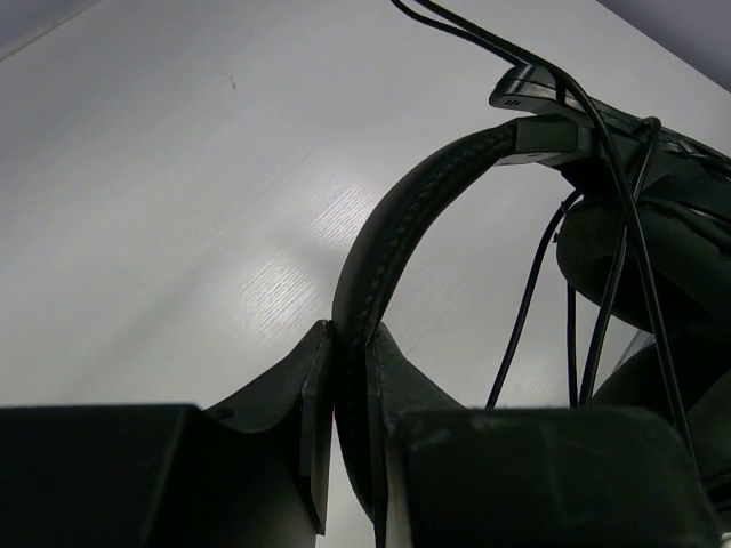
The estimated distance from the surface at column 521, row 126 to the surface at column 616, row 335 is 39.9 centimetres.
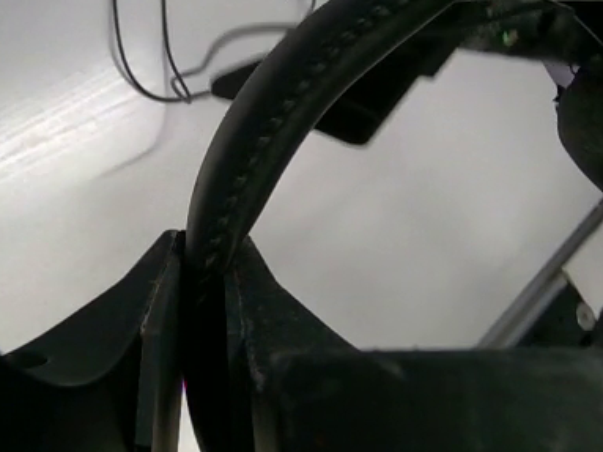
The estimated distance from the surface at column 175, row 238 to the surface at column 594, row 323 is 71.8 centimetres.
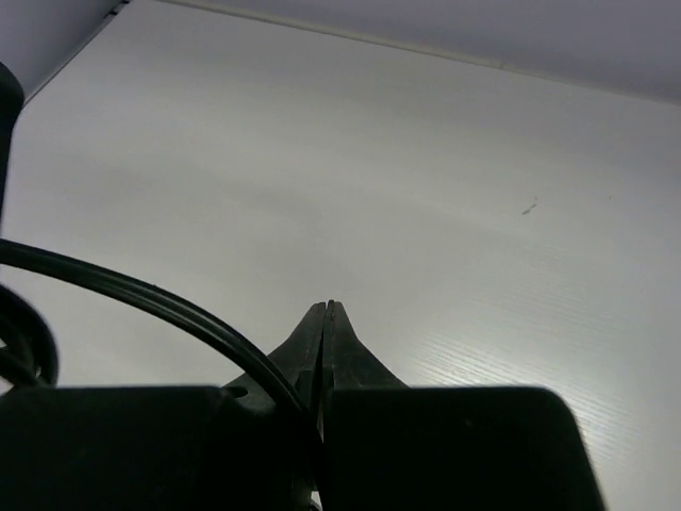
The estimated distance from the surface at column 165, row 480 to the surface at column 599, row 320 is 40.0 centimetres.
